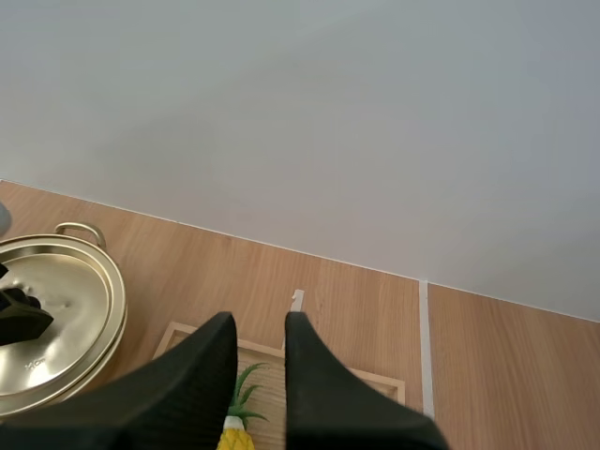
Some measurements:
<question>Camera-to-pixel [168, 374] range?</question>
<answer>7.2 cm</answer>
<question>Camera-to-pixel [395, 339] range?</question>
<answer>44.2 cm</answer>
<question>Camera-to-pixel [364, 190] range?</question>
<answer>39.4 cm</answer>
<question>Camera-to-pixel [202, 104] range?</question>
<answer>34.7 cm</answer>
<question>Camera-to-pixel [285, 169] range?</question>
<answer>39.2 cm</answer>
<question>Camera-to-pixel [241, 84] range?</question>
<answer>32.2 cm</answer>
